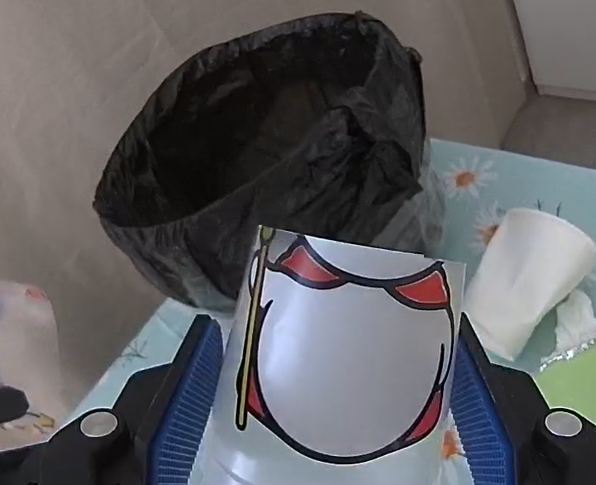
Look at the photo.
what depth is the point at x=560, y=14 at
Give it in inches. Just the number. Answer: 47
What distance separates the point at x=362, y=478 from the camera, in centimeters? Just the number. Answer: 9
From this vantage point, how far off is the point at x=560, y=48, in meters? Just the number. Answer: 1.29
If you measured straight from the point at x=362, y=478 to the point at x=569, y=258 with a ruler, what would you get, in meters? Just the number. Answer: 0.26
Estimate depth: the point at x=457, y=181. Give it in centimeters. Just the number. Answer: 45
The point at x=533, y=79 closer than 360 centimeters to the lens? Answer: Yes.
